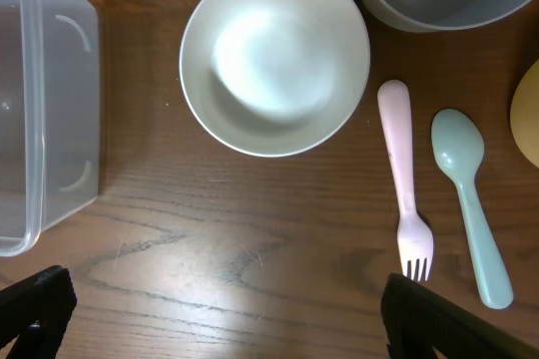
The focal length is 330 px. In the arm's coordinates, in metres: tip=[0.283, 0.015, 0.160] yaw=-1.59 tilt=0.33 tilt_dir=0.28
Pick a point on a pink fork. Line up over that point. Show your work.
Pink fork: at (415, 238)
Spot straight below the gripper: (244, 197)
Offset right in the picture ≈ 0.133 m
Offset up in the picture ≈ -0.028 m
Picture right, in the arm's axes = (cos(yaw), sin(yaw)) = (cos(-1.59), sin(-1.59)) = (-0.019, -1.000)
Picture up, in the arm's axes = (-sin(yaw), cos(yaw)) = (1.000, -0.019)
Move = offset right × picture right + offset up × picture up = 0.133 × (-0.019, -1.000) + (-0.028) × (1.000, -0.019) = (-0.031, -0.132) m
Goal = tip + move = (0.283, 0.015) + (-0.031, -0.132) = (0.252, -0.117) m
Length of the move = √((-0.031)² + (-0.132)²) = 0.136 m
Lined up before moving (within 0.02 m)? 0.136 ≥ 0.02, so no
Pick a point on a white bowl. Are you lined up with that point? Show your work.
White bowl: at (275, 55)
Spot straight below the gripper: (244, 197)
Offset right in the picture ≈ 0.023 m
Offset up in the picture ≈ 0.110 m
Picture right, in the arm's axes = (cos(yaw), sin(yaw)) = (cos(-1.59), sin(-1.59)) = (-0.019, -1.000)
Picture up, in the arm's axes = (-sin(yaw), cos(yaw)) = (1.000, -0.019)
Move = offset right × picture right + offset up × picture up = 0.023 × (-0.019, -1.000) + 0.110 × (1.000, -0.019) = (0.110, -0.025) m
Goal = tip + move = (0.283, 0.015) + (0.110, -0.025) = (0.393, -0.010) m
Length of the move = √(0.110² + (-0.025)²) = 0.113 m
Lined up (within 0.02 m)? 0.113 ≥ 0.02, so no
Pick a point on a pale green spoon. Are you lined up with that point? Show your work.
Pale green spoon: at (457, 140)
Spot straight below the gripper: (244, 197)
Offset right in the picture ≈ 0.154 m
Offset up in the picture ≈ 0.047 m
Picture right, in the arm's axes = (cos(yaw), sin(yaw)) = (cos(-1.59), sin(-1.59)) = (-0.019, -1.000)
Picture up, in the arm's axes = (-sin(yaw), cos(yaw)) = (1.000, -0.019)
Move = offset right × picture right + offset up × picture up = 0.154 × (-0.019, -1.000) + 0.047 × (1.000, -0.019) = (0.044, -0.155) m
Goal = tip + move = (0.283, 0.015) + (0.044, -0.155) = (0.327, -0.140) m
Length of the move = √(0.044² + (-0.155)²) = 0.161 m
Lined up (within 0.02 m)? 0.161 ≥ 0.02, so no
